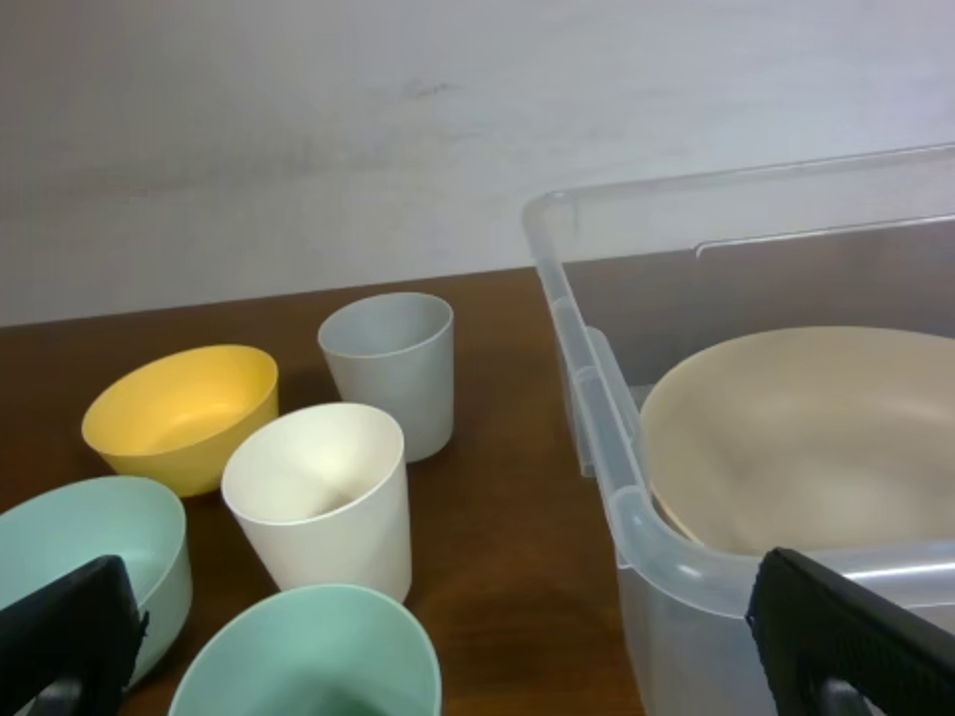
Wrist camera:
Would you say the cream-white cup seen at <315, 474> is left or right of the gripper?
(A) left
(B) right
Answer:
A
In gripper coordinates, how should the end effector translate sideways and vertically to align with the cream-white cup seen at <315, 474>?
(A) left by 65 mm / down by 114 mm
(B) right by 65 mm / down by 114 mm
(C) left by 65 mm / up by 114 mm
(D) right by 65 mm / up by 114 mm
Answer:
A
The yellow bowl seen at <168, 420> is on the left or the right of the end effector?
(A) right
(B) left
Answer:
B
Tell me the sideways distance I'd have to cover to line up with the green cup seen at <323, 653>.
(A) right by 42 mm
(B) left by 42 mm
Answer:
B
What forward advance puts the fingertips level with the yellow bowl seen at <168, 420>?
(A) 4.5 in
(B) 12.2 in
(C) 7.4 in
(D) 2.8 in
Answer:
B
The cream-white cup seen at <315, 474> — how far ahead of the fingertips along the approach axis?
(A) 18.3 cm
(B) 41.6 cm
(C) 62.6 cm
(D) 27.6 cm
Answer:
A
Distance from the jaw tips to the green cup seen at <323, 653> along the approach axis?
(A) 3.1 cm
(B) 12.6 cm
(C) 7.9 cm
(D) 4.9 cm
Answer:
C
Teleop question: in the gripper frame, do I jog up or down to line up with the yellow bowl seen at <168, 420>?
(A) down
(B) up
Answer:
A
